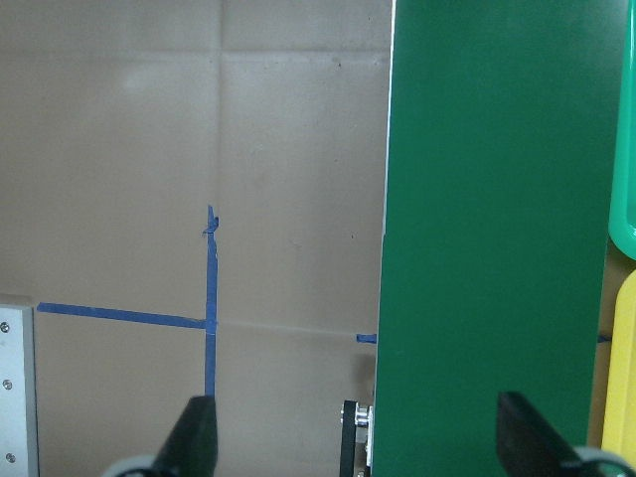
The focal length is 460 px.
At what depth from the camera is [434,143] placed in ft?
1.034

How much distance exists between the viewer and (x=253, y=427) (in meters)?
0.436

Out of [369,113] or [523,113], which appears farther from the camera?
[369,113]

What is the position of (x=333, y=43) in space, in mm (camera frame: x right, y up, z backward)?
(8, 163, -390)

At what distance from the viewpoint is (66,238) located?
450 millimetres

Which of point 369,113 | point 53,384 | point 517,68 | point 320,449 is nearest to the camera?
point 517,68

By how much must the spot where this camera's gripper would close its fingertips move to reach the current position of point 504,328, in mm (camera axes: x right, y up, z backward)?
(115, -5, -161)

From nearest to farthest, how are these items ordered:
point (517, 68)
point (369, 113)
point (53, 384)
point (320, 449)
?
point (517, 68) < point (369, 113) < point (320, 449) < point (53, 384)

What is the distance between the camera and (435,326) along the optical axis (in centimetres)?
32.8

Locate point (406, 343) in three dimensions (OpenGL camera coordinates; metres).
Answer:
(0.060, -0.078, -0.332)

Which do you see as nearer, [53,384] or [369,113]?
[369,113]

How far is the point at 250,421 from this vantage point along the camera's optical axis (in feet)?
1.431

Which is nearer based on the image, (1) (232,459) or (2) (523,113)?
(2) (523,113)

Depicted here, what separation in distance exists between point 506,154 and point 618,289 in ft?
0.531

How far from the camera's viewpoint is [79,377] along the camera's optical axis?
0.462 meters

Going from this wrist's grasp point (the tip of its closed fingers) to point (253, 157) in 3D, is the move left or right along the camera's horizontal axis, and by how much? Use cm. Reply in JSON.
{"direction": "left", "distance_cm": 7.4}

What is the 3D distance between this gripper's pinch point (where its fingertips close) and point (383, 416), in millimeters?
197

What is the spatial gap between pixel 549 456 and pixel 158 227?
389 millimetres

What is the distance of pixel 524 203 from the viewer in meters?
0.311

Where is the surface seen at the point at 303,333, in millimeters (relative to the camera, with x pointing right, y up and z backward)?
(-19, -90, -419)

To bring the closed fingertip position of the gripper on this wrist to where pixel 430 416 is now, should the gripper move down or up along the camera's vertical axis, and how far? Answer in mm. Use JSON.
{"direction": "down", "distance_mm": 72}

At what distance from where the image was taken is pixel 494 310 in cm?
32.1

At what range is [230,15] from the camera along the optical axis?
402mm

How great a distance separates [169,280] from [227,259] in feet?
0.202

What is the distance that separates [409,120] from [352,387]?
0.791 feet

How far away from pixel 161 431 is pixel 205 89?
33.2 cm

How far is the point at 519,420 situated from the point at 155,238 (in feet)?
1.234
